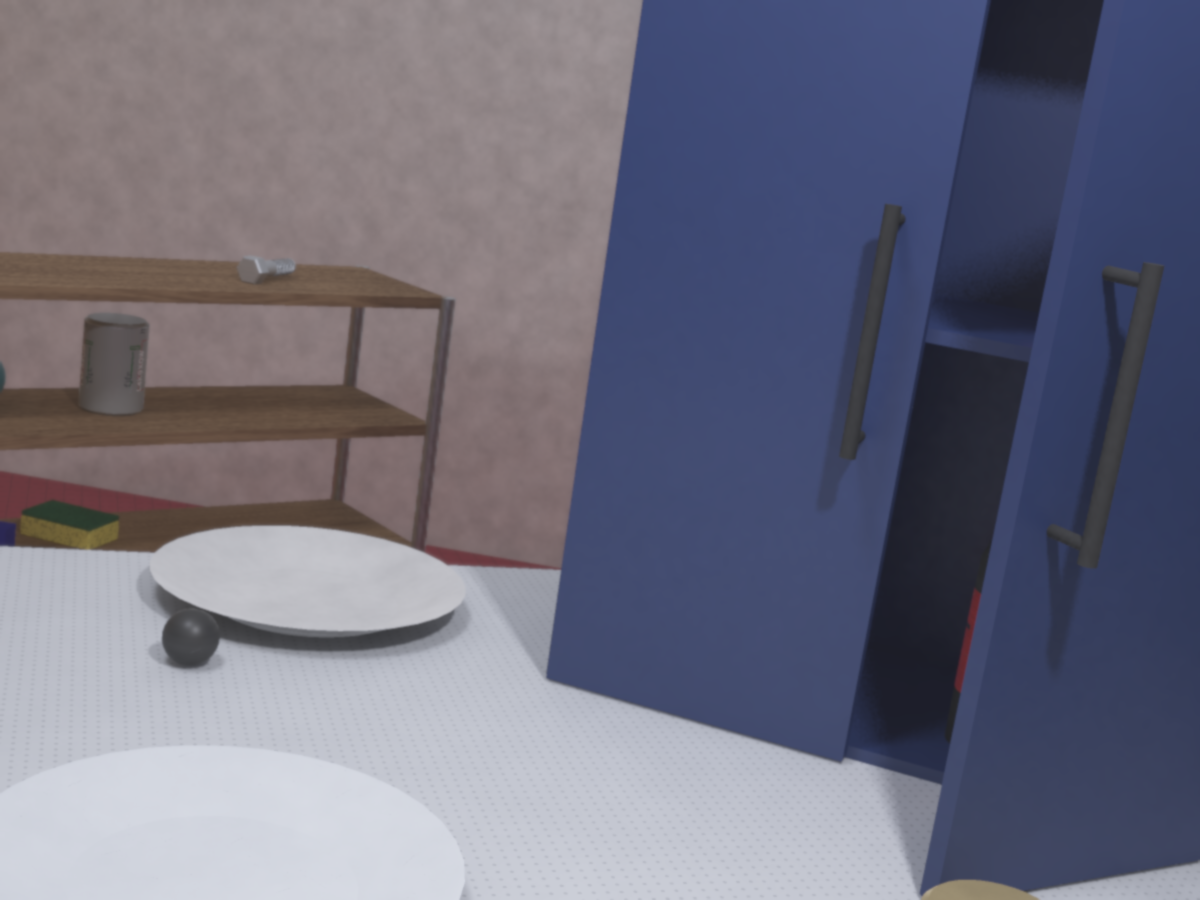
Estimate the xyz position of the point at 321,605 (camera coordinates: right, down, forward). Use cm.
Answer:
(-22.0, 12.3, 128.2)

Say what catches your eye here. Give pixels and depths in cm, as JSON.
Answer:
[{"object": "ball", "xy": [190, 637], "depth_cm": 111.7}]

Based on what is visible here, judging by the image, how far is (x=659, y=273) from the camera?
3.671 feet

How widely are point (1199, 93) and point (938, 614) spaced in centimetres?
56.3

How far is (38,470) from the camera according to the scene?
3906 millimetres

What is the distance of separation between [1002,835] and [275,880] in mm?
420

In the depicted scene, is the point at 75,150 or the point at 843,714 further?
the point at 75,150

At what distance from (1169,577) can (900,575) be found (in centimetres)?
37.9

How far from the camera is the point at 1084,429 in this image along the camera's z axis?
2.941 ft

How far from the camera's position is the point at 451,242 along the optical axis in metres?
3.666

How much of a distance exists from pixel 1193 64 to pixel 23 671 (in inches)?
32.21

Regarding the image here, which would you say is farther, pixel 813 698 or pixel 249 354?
pixel 249 354

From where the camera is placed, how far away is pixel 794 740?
114.0 centimetres

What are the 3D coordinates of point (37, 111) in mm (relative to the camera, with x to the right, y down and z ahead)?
(-1289, -775, 3716)

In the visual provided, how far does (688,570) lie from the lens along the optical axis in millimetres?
1148

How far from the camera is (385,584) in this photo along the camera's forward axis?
1347 mm

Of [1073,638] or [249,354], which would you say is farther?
[249,354]

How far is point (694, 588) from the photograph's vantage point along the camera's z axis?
1149 millimetres
